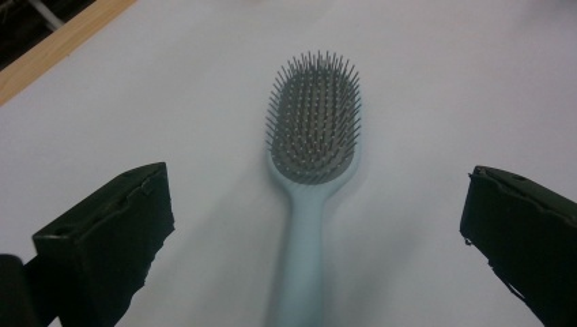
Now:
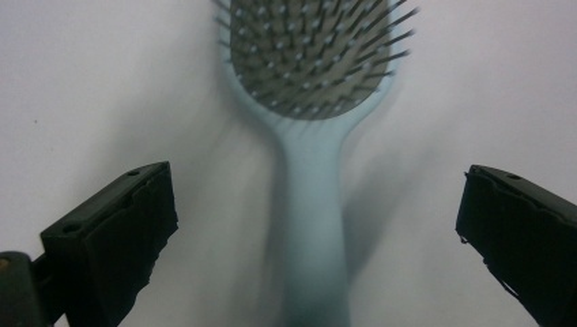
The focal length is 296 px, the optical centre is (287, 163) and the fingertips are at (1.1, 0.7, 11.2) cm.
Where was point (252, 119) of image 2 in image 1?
[277, 186]
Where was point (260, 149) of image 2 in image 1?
[279, 206]
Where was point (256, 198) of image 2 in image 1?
[270, 244]
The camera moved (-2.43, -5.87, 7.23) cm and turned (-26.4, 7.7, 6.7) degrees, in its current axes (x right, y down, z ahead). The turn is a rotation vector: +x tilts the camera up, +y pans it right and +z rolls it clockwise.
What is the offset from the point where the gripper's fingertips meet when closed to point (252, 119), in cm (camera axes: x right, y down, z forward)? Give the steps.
Same point in image 1: (277, 186)
Lens distortion: small
Without the rotation = (277, 186) rotated by (26.4, -7.7, -6.7) degrees = (228, 47)
Parallax in y = 47 - 119 = -72 px
Pixels from centre = 47 - 163 = -116 px
Depth = (focal length * move down - pixels from centre * move ahead) / parallax = (296 * (-5.87) - (-116) * 7.23) / (-72) = (-1737.52 - (-838.68)) / (-72) = -898.84 / (-72) = 12.5 cm
Right of the camera = (x - centre x) * depth / focal length = (252 - 287) * 12.5 / 296 = -1.5 cm
Down from the camera = (y - centre y) * depth / focal length = (119 - 163) * 12.5 / 296 = -1.9 cm
From the fingertips = (right, down, depth) - fingertips = (-1.5, -1.9, 12.5) - (1.1, 0.7, 11.2) = (-2.6, -2.6, 1.3) cm
If I closed now, would that point be between the fingertips? no
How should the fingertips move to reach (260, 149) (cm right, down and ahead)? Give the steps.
Same point in image 1: (279, 206)
Lens distortion: small
Without the rotation = (279, 206) rotated by (26.4, -7.7, -6.7) degrees = (234, 69)
Parallax in y = 69 - 149 = -80 px
Pixels from centre = 69 - 163 = -94 px
Depth = (focal length * move down - pixels from centre * move ahead) / parallax = (296 * (-5.87) - (-94) * 7.23) / (-80) = (-1737.52 - (-679.62)) / (-80) = -1057.9 / (-80) = 13.2 cm
Right of the camera = (x - centre x) * depth / focal length = (260 - 287) * 13.2 / 296 = -1.2 cm
Down from the camera = (y - centre y) * depth / focal length = (149 - 163) * 13.2 / 296 = -0.6 cm
From the fingertips = (right, down, depth) - fingertips = (-1.2, -0.6, 13.2) - (1.1, 0.7, 11.2) = (-2.3, -1.3, 2.0) cm
If I closed now, would that point be between the fingertips? no
